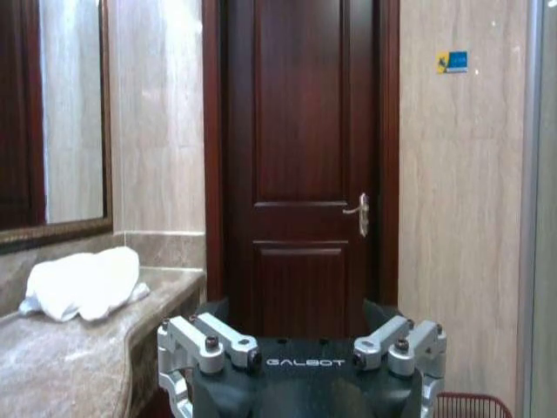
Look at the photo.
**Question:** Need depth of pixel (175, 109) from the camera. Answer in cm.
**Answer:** Approximately 121.8 centimeters

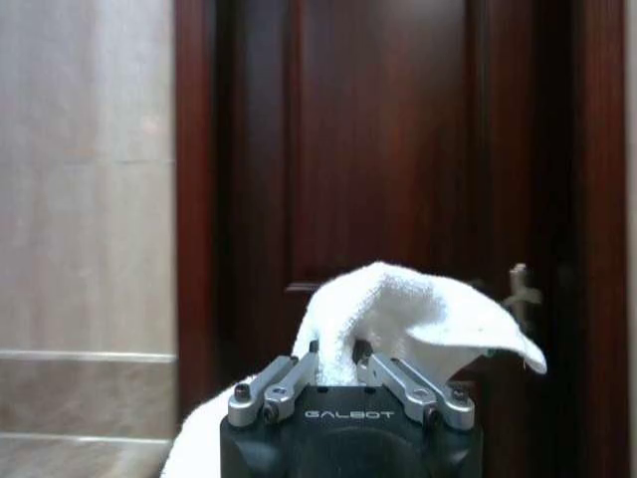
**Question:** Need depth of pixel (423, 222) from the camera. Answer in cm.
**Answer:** Approximately 70.4 centimeters

